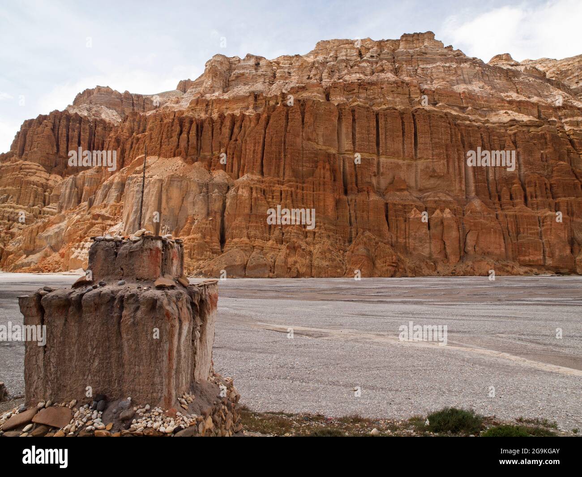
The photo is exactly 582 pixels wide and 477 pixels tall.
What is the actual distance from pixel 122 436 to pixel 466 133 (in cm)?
8422

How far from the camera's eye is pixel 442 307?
22.7 meters

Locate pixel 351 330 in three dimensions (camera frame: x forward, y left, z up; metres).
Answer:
(14.87, -2.31, -3.54)

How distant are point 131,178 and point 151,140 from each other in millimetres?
9667

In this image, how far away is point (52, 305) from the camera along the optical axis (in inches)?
181

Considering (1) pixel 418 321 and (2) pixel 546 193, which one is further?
(2) pixel 546 193

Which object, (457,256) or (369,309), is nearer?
(369,309)

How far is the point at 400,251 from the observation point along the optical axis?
68.6m

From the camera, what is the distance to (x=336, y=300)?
27.2 metres

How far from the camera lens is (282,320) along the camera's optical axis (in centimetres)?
1748

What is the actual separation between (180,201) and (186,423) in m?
61.5

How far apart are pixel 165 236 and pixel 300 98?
73.7 m

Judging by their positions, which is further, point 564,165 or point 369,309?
point 564,165

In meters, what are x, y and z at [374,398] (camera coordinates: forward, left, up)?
(7.45, -1.60, -3.08)

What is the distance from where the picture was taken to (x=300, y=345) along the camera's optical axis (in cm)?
1213

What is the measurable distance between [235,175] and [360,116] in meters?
26.8

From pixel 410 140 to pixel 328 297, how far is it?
177 feet

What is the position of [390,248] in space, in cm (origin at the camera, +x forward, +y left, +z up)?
(6650, -1703, -169)

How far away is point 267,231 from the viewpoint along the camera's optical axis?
6197 cm

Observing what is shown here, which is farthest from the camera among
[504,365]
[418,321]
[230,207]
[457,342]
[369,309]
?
[230,207]

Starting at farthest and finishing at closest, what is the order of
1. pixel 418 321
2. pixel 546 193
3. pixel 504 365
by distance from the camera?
pixel 546 193, pixel 418 321, pixel 504 365

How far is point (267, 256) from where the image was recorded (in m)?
59.0

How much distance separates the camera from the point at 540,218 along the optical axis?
7200 cm
